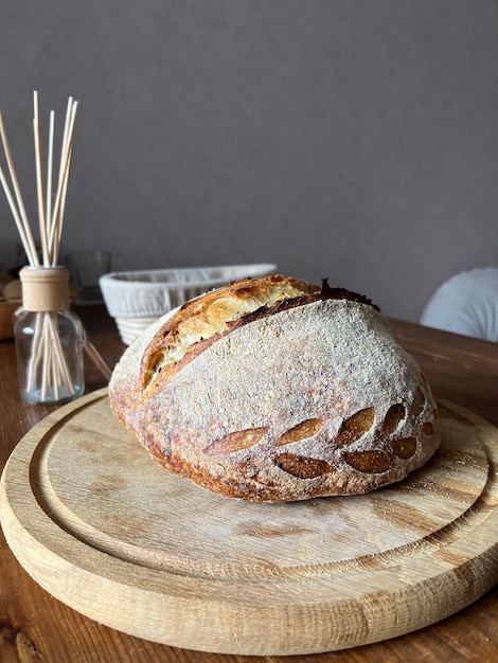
Is the reed diffuser bottle at <48, 339> farther from the camera than the round loaf of bread at <278, 393>, or is it the other way around? The reed diffuser bottle
Edge to edge, how wide is the wooden diffuser cap at <45, 288>? In centimeters, please. 4.0 centimetres
What's your best estimate of how long the reed diffuser bottle at <48, 339> is? In centimeters, please. 11.7 centimetres
gripper aperture needed for the reed diffuser bottle at <48, 339>? In centimeters, please. 5.8 centimetres
The length of the round loaf of bread at <278, 393> is what? In centimeters, please. 21.0 centimetres
Depth-wise, which is further back, the wicker proofing basket at <163, 290> or the wooden diffuser cap at <45, 288>? The wicker proofing basket
